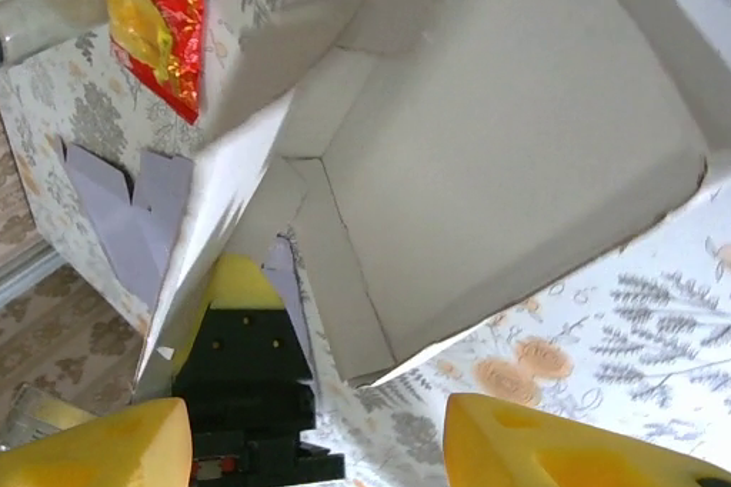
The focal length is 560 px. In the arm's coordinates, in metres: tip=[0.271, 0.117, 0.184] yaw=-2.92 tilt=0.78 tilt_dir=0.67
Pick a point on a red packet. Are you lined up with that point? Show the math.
Red packet: pixel (156, 3)
Spot straight below the gripper: (649, 52)
Offset right in the picture: about -0.244 m
Offset up in the picture: about -0.037 m, after correcting for the viewing angle (in raw pixels, the point is above the landing spot)
Picture right, in the arm's axes = (cos(yaw), sin(yaw)) = (cos(-2.92), sin(-2.92)) = (-0.976, -0.220)
Picture up, in the arm's axes = (-sin(yaw), cos(yaw)) = (0.220, -0.976)
Move = offset right * picture right + offset up * picture up = -0.244 * (-0.976, -0.220) + (-0.037) * (0.220, -0.976) = (0.230, 0.090) m
New position = tip + move = (0.271, 0.117) + (0.230, 0.090) = (0.501, 0.207) m
Length of the move = sqrt(0.230^2 + 0.090^2) = 0.247 m
Lined up (within 0.02 m)? 0.247 >= 0.02, so no
